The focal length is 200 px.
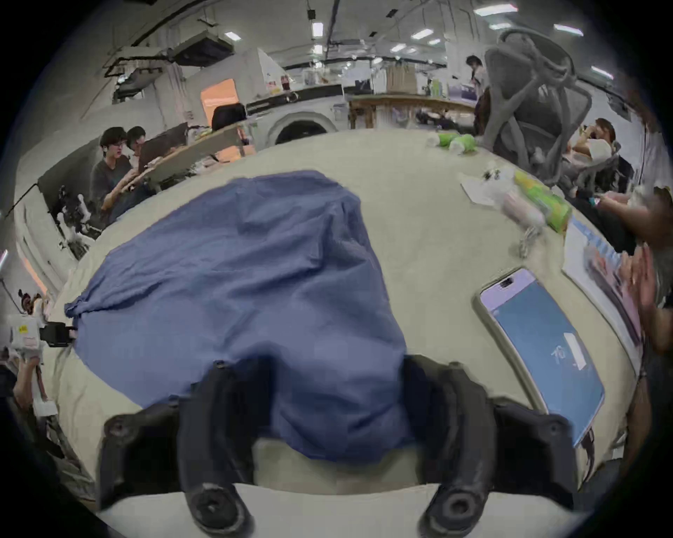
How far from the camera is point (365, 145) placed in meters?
0.49

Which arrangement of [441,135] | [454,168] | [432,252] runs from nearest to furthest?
[432,252], [454,168], [441,135]

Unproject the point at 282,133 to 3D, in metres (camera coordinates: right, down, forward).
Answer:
(-0.325, -0.816, 0.990)

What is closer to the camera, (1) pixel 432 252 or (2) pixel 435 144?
(1) pixel 432 252

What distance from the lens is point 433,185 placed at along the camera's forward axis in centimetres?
25.9

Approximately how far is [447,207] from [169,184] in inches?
72.26

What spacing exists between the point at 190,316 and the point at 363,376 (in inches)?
5.98

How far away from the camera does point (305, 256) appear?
0.518ft

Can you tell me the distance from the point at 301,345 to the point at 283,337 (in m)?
0.01

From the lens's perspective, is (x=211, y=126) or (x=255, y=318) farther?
(x=211, y=126)

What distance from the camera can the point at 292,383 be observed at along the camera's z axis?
0.09 metres

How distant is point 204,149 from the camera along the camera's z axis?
0.86m

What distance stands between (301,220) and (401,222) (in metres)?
0.10

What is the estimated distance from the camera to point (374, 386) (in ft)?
0.29

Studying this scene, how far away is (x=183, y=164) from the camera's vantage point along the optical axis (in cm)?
90.3

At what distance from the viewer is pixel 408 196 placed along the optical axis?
0.781 ft

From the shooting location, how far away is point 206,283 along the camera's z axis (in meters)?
0.16

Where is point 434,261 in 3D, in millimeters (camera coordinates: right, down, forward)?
(83, -6, 156)

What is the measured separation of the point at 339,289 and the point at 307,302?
0.070 ft

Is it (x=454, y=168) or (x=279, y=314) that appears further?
(x=454, y=168)

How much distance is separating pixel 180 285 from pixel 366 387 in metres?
0.20

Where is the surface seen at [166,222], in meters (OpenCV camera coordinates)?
(-0.305, -0.083, 0.266)

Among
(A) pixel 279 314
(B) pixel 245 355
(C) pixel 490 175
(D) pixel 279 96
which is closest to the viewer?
(B) pixel 245 355
